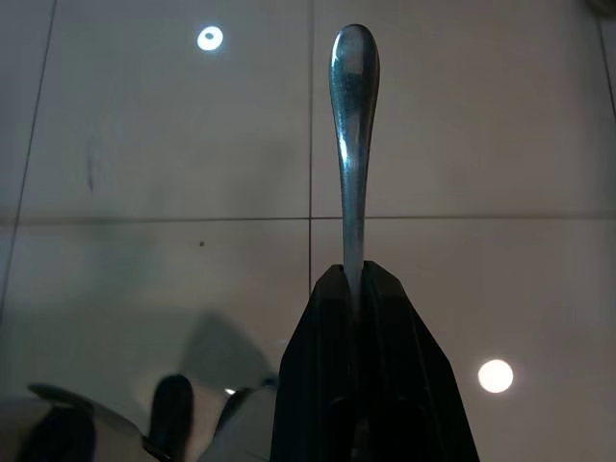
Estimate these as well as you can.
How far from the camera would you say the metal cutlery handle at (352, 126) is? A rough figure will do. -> Around 11 cm.
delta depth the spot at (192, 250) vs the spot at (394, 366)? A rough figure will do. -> Around 69 cm.
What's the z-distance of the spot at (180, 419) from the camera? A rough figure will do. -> Around 67 cm.
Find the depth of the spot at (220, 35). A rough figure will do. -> Around 88 cm.
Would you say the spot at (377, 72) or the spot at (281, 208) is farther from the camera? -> The spot at (281, 208).
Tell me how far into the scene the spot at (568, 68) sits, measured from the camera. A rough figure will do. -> Around 86 cm.
